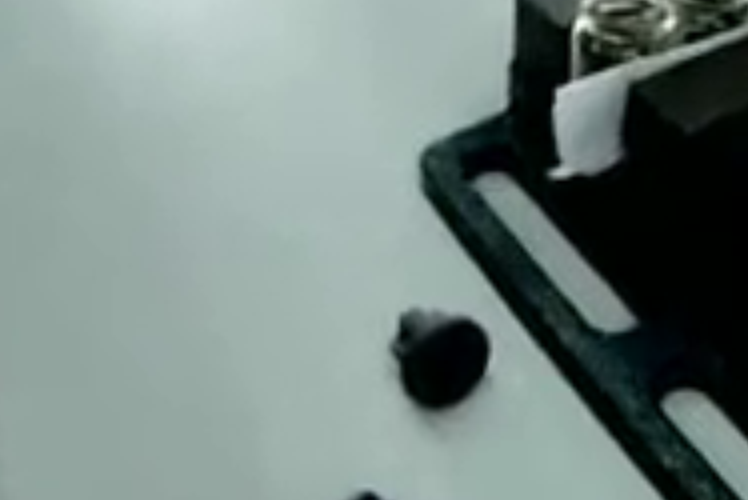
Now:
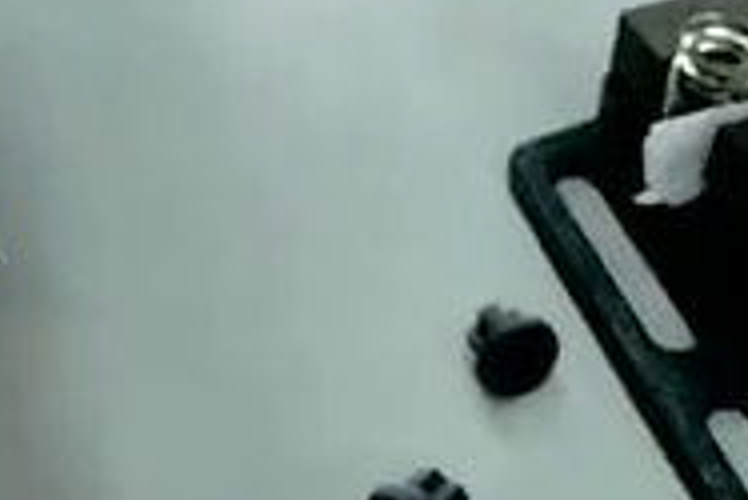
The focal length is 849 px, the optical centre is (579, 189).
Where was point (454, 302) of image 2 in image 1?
[373, 313]
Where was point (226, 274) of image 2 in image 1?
[137, 311]
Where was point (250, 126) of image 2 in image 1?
[154, 160]
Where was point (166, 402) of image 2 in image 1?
[84, 450]
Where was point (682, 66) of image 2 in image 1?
[584, 28]
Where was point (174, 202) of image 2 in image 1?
[82, 245]
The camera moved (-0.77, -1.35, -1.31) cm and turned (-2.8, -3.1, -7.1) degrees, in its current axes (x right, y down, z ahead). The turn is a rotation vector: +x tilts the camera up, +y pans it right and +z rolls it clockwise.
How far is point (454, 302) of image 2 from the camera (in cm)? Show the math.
In image 1: (373, 313)
Lens distortion: small
Corrected for the turn = (373, 313) rotated by (2.8, 3.1, 7.1) degrees = (411, 247)
Parallax in y = 247 - 302 = -55 px
Pixels from centre = 247 - 189 = 58 px
Depth = (focal length * move down - pixels from centre * move ahead) / parallax = (849 * (-1.35) - 58 * (-1.31)) / (-55) = (-1146.15 - (-75.98)) / (-55) = -1070.17 / (-55) = 19.5 cm
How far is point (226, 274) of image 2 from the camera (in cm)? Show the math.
In image 1: (137, 311)
Lens distortion: too large to triangulate
Estimated depth: about 19.3 cm
